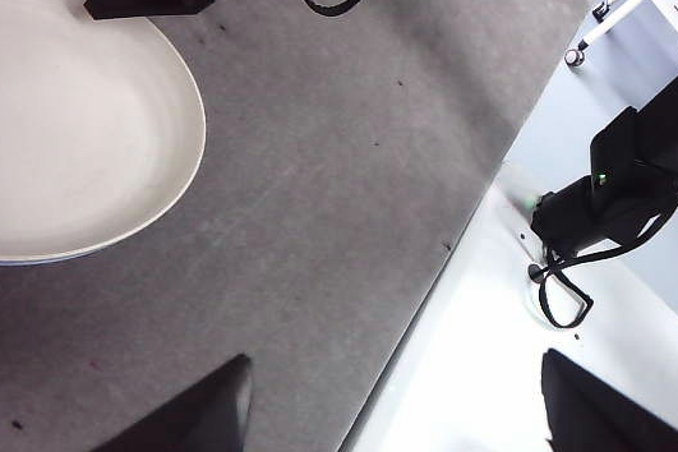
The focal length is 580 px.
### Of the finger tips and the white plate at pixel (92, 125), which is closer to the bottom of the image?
the finger tips

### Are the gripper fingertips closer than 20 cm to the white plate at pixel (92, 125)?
no

